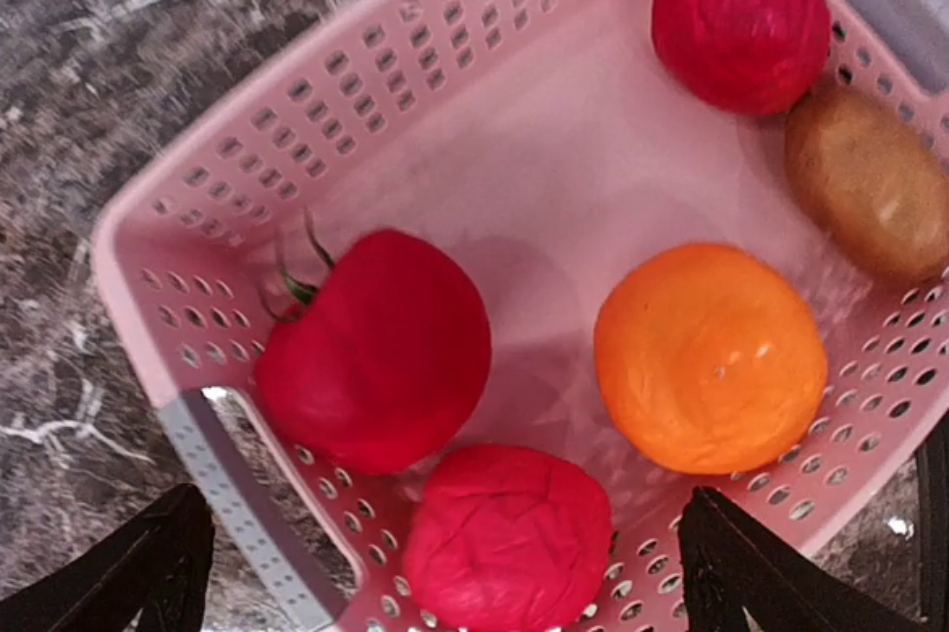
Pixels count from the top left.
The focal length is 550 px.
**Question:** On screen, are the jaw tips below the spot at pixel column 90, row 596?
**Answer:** no

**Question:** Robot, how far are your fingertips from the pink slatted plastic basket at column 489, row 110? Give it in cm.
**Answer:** about 17.8 centimeters

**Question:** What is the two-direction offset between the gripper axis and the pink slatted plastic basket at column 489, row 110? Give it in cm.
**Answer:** right by 1.8 centimeters and up by 3.9 centimeters

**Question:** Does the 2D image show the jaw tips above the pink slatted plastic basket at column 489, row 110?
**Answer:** no

